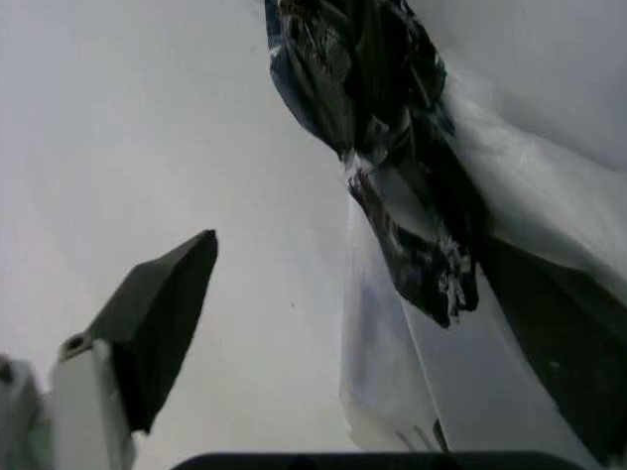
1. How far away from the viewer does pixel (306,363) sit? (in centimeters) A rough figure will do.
Roughly 25 centimeters from the viewpoint.
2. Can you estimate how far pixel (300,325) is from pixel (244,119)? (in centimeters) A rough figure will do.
About 11 centimeters.
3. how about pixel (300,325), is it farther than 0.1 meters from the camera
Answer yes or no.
yes
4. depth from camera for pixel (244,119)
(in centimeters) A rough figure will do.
Around 19 centimeters.
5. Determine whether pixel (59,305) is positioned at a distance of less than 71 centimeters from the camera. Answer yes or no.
yes
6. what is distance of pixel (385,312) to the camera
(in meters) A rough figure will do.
I'd say 0.17 meters.
